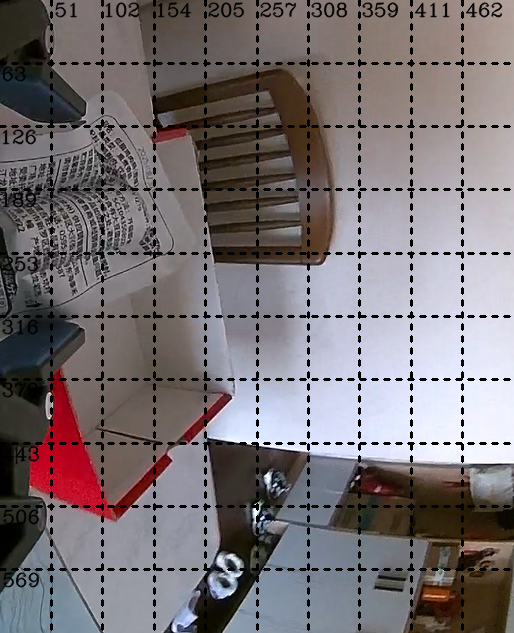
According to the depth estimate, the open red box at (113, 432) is 19 in from the camera.
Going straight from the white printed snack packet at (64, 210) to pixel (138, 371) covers 17 in.
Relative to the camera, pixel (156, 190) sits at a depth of 6 in.
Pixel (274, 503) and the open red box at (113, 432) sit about 101 in from each other.
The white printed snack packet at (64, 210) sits 5 in from the camera.
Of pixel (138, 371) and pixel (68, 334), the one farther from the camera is pixel (138, 371).
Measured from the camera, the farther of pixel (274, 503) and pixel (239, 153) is pixel (274, 503).
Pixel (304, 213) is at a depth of 44 in.
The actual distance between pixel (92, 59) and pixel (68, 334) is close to 17 in.
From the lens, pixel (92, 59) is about 18 in away.
